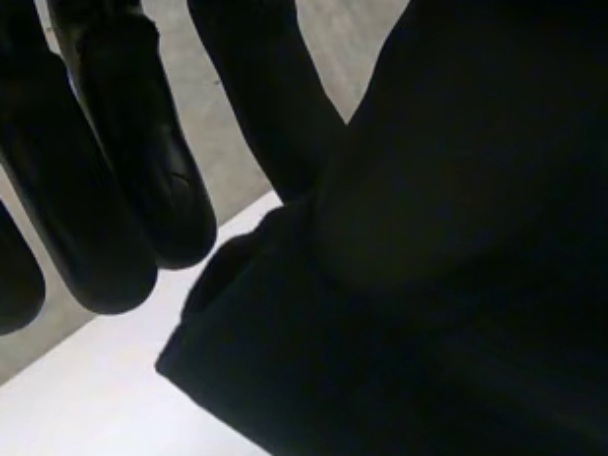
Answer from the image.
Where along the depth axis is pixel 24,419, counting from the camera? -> Approximately 471 millimeters.
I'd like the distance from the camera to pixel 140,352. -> Pixel 140,352 sits about 469 millimeters away.
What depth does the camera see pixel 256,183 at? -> Roughly 590 millimeters.
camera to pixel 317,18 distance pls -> Its depth is about 581 millimeters.
